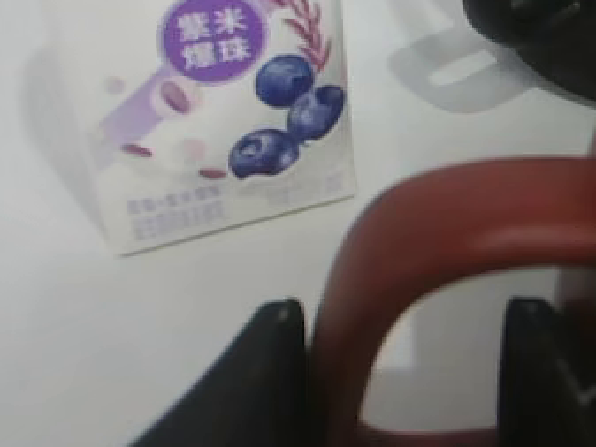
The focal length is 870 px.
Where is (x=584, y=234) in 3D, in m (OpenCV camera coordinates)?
(0.028, 0.001, 0.085)

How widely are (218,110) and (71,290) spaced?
0.047m

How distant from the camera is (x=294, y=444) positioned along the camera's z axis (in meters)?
0.109

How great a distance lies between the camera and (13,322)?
0.580 feet

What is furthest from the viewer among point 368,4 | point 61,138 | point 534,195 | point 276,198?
point 368,4

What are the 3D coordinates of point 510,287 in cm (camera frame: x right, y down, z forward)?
(4.2, 1.3, 17.1)

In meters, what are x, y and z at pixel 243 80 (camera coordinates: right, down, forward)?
(-0.011, -0.027, 0.166)

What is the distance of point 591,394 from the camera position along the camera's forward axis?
91mm

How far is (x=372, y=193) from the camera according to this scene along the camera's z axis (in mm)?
196

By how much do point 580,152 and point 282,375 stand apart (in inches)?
5.00

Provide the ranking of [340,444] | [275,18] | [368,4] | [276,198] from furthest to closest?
[368,4] > [276,198] > [275,18] > [340,444]

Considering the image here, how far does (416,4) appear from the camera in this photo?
264 millimetres

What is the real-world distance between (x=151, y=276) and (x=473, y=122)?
0.285 ft

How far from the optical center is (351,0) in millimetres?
270

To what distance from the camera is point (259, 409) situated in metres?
0.092

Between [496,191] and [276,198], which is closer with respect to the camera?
[496,191]

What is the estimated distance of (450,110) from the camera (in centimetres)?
21.9

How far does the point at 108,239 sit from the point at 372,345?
4.03 inches

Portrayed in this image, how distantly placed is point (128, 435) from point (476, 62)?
0.451 feet

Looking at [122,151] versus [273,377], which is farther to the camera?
[122,151]

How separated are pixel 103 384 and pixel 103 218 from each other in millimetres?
36

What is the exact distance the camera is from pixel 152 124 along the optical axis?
6.62 inches

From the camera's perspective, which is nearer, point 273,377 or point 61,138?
point 273,377
